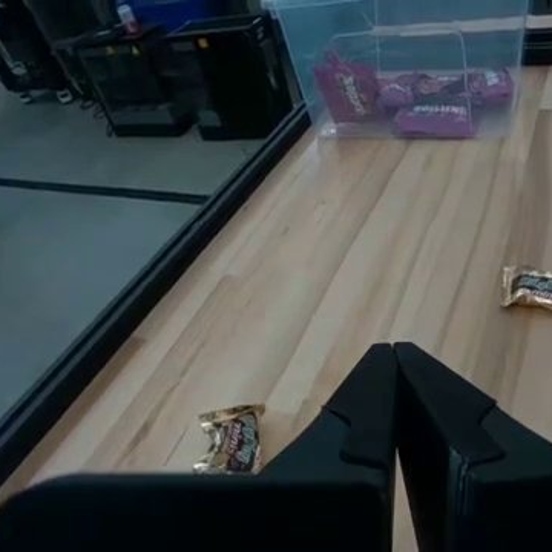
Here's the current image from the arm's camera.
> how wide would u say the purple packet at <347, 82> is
2 in.
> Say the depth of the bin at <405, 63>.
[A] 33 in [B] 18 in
B
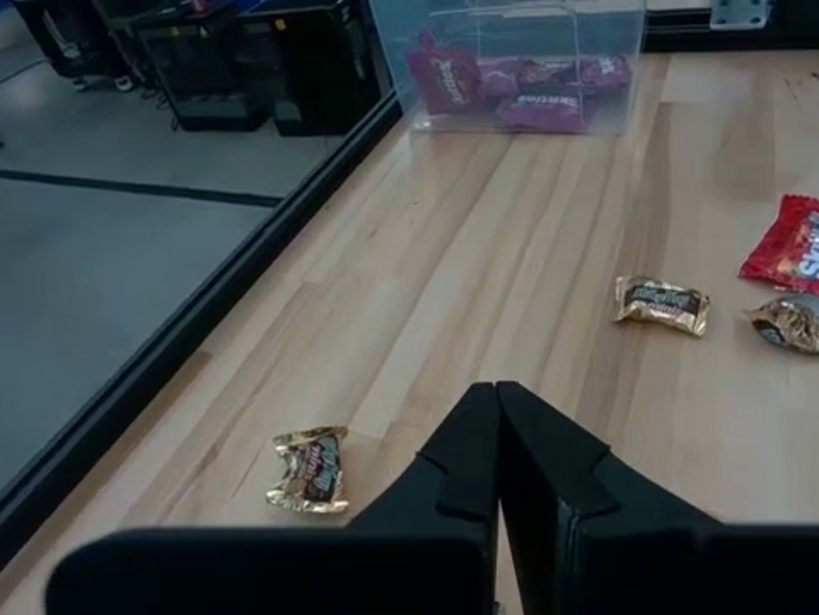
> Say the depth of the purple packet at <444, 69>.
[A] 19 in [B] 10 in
A
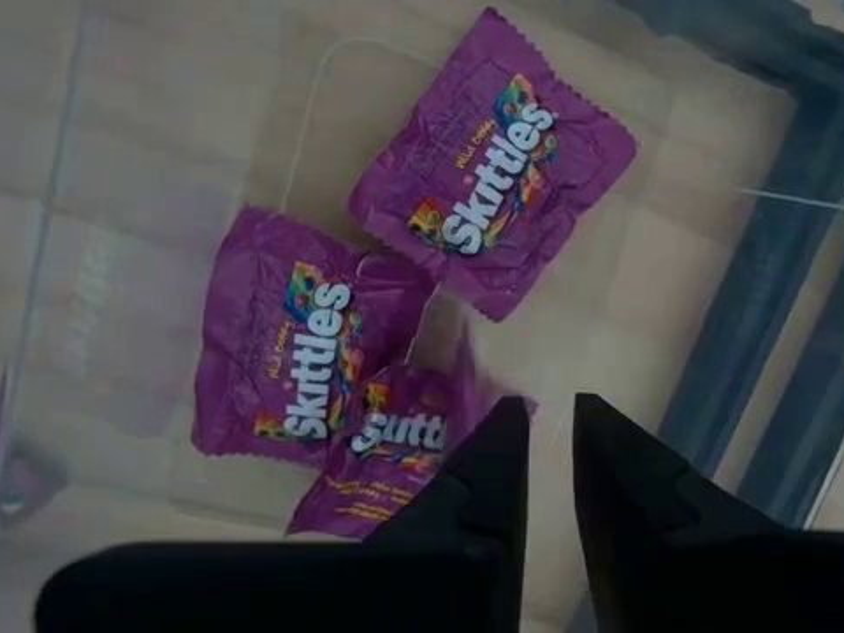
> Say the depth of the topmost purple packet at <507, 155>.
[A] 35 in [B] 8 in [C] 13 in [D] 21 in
B
